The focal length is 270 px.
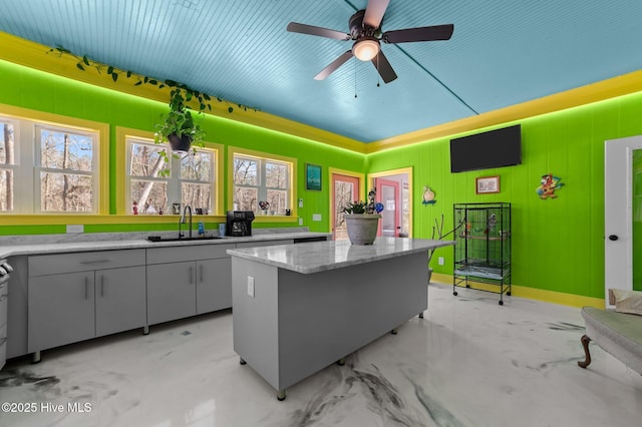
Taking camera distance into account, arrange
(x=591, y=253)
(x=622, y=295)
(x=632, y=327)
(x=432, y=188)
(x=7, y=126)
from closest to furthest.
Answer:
(x=632, y=327), (x=622, y=295), (x=7, y=126), (x=591, y=253), (x=432, y=188)

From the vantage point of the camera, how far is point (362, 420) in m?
1.55

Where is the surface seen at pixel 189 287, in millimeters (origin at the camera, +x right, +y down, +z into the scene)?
(-1425, 797, 2887)

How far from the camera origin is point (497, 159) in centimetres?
397

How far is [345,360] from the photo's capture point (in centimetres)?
220

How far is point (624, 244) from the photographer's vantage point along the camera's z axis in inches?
115

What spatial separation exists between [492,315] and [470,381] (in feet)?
5.12

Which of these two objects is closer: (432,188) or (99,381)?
(99,381)

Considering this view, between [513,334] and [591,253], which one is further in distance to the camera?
[591,253]

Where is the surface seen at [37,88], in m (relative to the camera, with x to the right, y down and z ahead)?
(-2.77, -1.22, 2.61)

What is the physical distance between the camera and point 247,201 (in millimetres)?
4164

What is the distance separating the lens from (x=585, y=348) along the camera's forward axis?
80.4 inches

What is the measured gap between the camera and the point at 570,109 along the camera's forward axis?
345 cm

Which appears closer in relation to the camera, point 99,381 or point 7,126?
point 99,381

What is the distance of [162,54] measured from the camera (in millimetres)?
2623

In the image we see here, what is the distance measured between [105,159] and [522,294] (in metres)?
5.59

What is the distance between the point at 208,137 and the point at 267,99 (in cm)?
96

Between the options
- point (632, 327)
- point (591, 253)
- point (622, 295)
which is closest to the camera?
point (632, 327)

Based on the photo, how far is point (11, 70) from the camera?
249 centimetres

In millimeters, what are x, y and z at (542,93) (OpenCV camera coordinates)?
(2833, -1535, 3422)

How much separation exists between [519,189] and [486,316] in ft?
6.39

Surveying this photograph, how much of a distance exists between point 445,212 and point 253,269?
3806mm

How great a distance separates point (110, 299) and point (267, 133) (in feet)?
9.73
